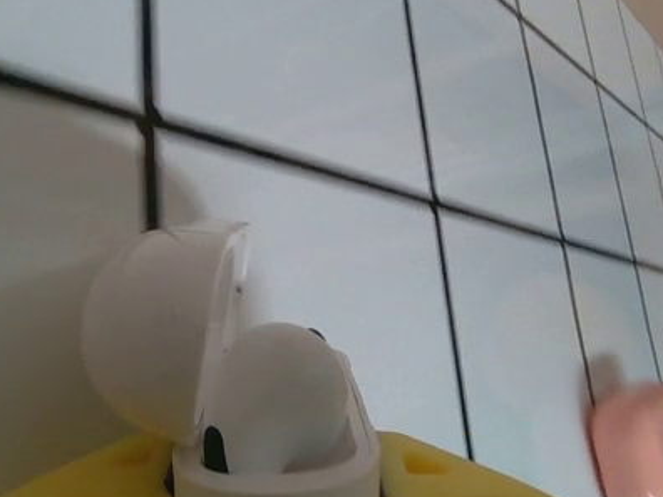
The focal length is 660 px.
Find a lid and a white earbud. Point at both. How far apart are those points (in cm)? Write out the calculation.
Lid: at (158, 325), depth ≈ 7.2 cm
White earbud: at (280, 389), depth ≈ 6.8 cm
Difference across the image ≈ 1.4 cm
Depth difference = 7.2 − 6.8 = 0.4 cm
Total distance = √(difference across the image² + depth difference²) = √(1.4² + 0.4²) = 1.5 cm
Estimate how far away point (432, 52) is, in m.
0.212
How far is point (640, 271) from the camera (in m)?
0.337
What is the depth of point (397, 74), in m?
0.191
